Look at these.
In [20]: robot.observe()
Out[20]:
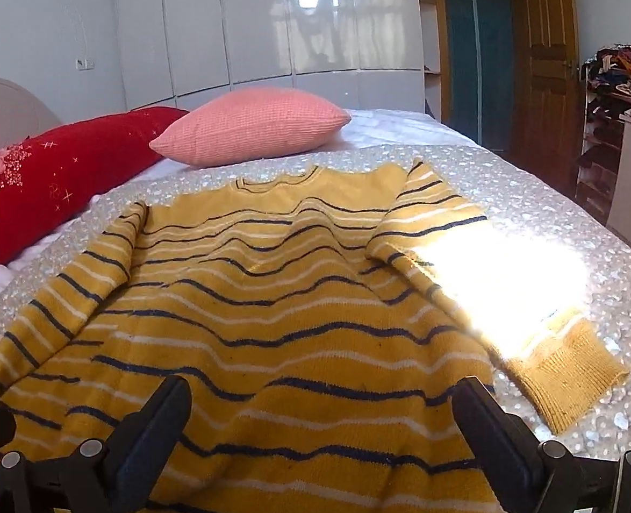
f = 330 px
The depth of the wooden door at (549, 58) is 178.1cm.
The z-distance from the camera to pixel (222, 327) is 21.2cm.
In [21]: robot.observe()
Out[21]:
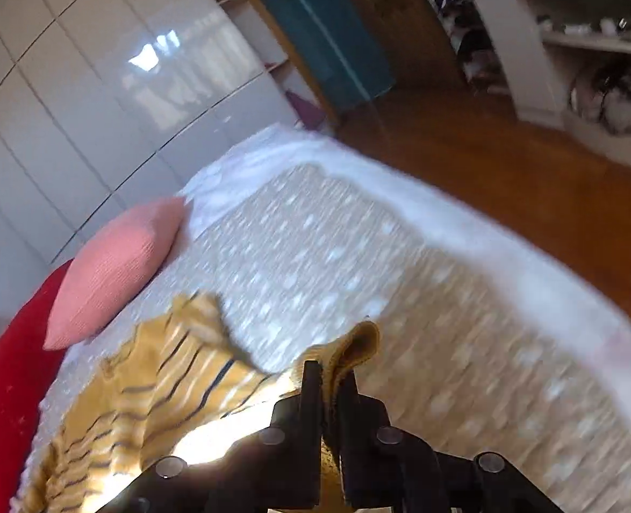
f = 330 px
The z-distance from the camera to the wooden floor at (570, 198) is 82.4cm.
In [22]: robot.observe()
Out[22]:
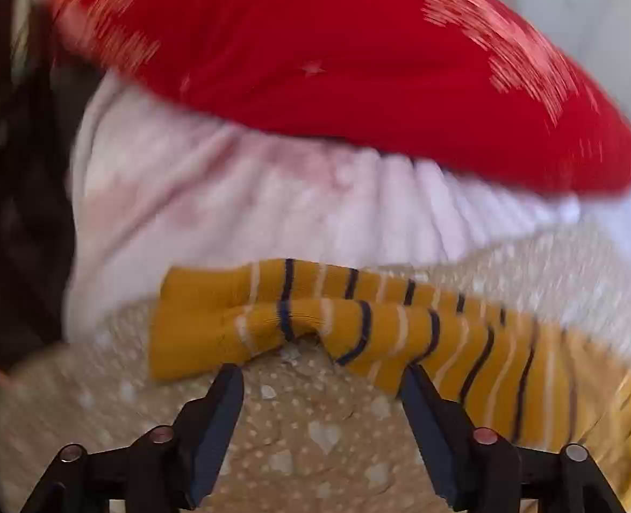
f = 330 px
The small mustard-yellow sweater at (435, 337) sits 16.0cm from the camera.
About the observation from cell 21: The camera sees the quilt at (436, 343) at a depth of 20.1cm.
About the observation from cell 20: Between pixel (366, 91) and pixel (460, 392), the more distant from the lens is pixel (366, 91).
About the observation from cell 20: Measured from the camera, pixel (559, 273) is 23.3cm away.
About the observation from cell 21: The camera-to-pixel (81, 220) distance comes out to 190.0cm.
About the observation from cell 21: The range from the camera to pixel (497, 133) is 131.2cm.
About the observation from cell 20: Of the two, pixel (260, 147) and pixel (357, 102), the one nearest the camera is pixel (260, 147).
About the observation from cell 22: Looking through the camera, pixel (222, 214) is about 23.4cm away.
